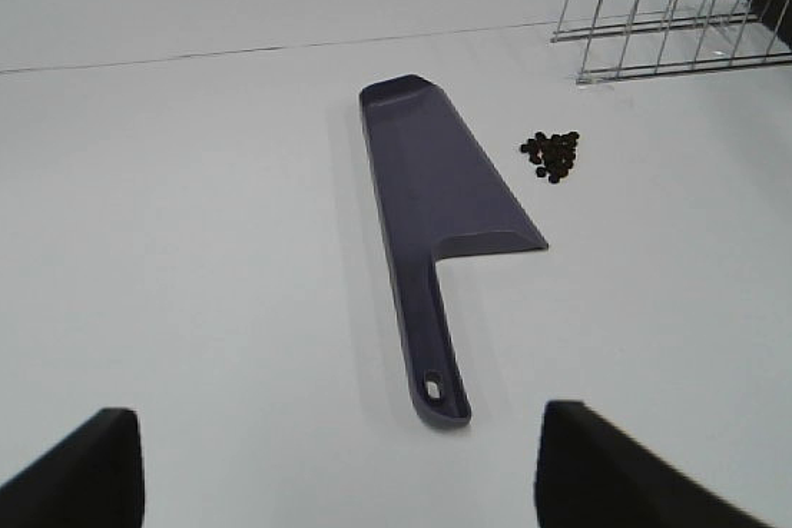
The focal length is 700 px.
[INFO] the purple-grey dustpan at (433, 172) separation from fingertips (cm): 45.0
